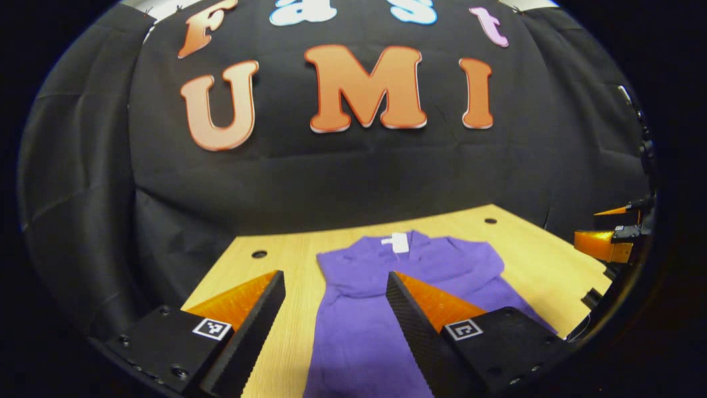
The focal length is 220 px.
- From this vantage point, how far off is the spot at column 370, row 110 in cm? Just the number.
= 62
- Could you estimate how far the spot at column 237, row 223 is from the camera in cm? Just the number.
= 77
- I'm trying to figure out if the spot at column 493, row 235 or the spot at column 400, row 304 is closer to the camera. Which?
= spot at column 400, row 304
- Is the spot at column 427, row 255 less than 20 cm away from where the picture was taken?
= no
- How far away from the viewer does the spot at column 448, row 148 sit in cm? Just the number.
= 72
- Camera distance of the spot at column 394, row 122 in cm? Just the number.
= 64
